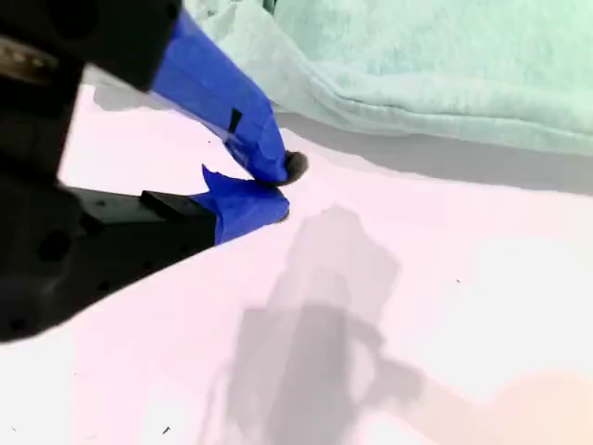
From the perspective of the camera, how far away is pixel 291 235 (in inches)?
5.84

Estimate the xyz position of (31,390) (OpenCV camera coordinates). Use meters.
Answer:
(-0.163, 0.100, 0.220)

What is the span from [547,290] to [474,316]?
21 millimetres

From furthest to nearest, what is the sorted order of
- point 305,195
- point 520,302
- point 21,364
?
point 21,364 > point 305,195 > point 520,302

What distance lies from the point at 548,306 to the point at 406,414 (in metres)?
0.055

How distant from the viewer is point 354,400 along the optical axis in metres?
0.127

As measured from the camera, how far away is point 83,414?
0.195 m

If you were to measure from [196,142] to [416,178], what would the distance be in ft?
0.349

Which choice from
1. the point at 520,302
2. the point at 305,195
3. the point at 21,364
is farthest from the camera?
the point at 21,364

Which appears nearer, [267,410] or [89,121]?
[267,410]

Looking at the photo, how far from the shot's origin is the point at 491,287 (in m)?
0.112

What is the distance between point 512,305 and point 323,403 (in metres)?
0.072

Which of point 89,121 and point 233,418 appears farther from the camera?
point 89,121

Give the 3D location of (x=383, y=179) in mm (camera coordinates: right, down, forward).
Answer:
(31, -18, 133)

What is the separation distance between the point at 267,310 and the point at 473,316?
0.076 metres

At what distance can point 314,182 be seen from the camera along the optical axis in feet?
0.479

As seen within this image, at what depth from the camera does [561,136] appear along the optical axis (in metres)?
0.103

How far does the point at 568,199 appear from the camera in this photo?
10.5 centimetres

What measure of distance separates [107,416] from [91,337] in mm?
42

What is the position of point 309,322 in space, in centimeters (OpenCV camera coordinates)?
(0.4, 3.6, 13.9)

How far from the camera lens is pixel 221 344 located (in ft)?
0.514

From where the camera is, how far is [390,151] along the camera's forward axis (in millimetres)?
133

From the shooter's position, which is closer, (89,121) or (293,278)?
(293,278)
